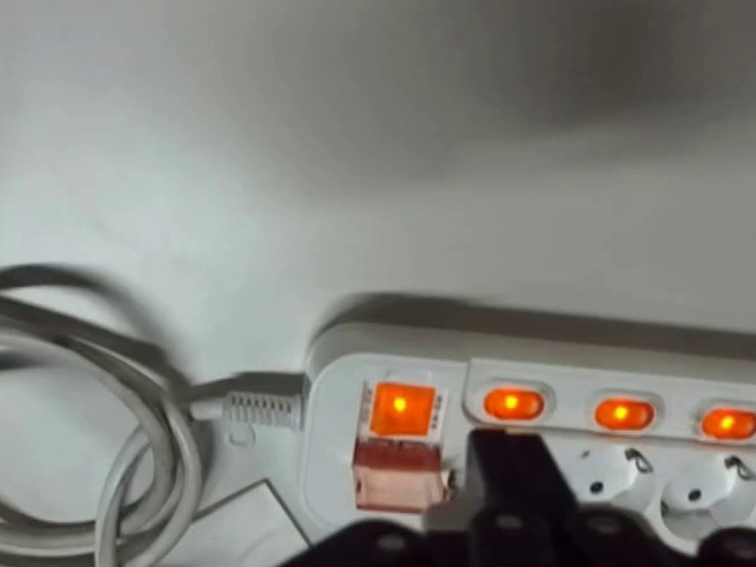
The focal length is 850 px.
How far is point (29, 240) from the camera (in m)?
0.31
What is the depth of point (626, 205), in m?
0.32
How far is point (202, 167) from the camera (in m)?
0.30
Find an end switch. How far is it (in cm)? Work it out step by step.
Pixel: (403, 407)
Endpoints: (371, 407), (434, 414)
Apparent size = sqrt((434 - 371)**2 + (414 - 407)**2) = 63 px
Real size ~ 2.3 cm
Distance = focal length * real size / apparent size = 850 * 2.3 / 63 = 31.0 cm
